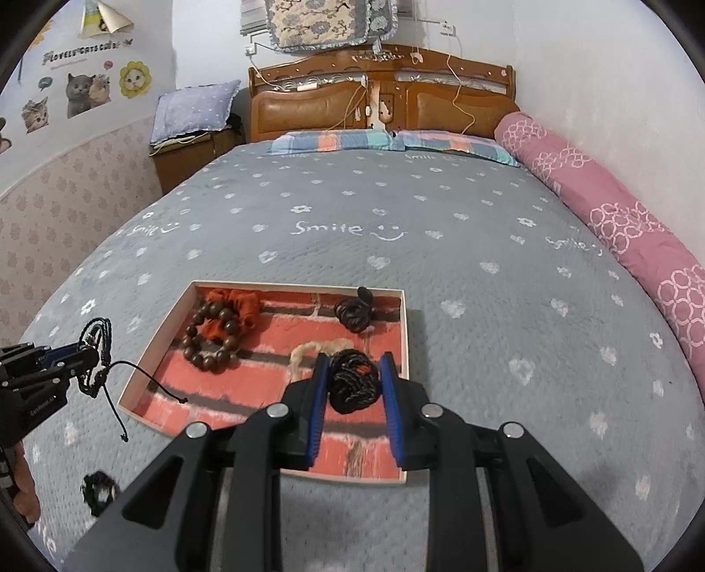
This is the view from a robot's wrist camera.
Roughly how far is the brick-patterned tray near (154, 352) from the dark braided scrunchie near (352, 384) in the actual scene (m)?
approximately 0.326 metres
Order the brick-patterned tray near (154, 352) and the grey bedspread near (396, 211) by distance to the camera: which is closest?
the brick-patterned tray
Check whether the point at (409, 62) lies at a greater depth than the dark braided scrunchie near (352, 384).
yes
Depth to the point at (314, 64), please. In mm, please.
approximately 1304 millimetres
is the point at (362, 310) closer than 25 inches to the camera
yes
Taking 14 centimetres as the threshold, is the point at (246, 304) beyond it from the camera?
yes
